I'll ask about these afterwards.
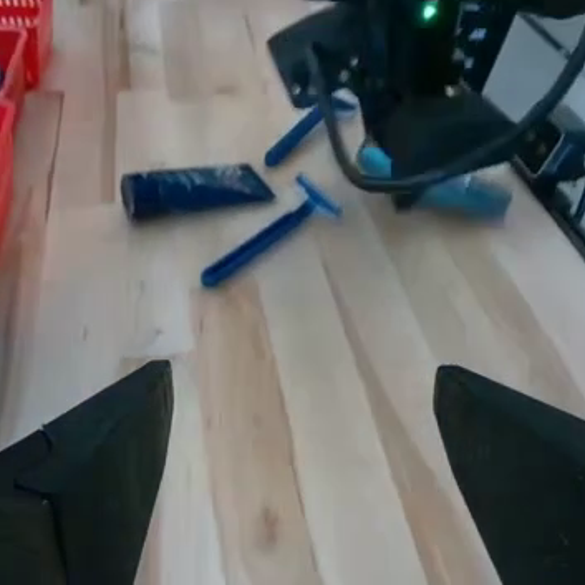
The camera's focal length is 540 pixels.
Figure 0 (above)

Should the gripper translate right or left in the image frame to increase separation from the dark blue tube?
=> right
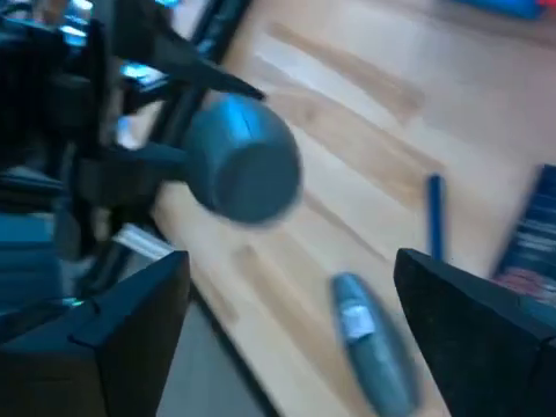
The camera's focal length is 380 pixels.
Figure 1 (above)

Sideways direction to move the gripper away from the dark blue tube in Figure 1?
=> left
